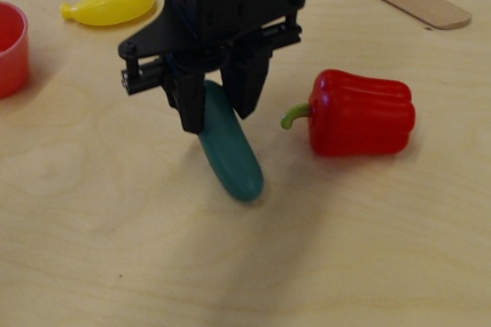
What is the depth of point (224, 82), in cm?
40.5
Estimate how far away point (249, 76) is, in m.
0.37
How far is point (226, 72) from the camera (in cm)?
39.7
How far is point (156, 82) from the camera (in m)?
0.36
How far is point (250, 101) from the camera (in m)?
0.39
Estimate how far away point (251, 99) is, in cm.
38.6
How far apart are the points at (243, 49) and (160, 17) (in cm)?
4.7
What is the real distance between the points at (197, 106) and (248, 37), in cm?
4.5
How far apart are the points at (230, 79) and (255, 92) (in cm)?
1.9
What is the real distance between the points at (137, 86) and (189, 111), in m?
0.04
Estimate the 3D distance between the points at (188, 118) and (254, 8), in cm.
6.8
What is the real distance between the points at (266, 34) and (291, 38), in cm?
2.2
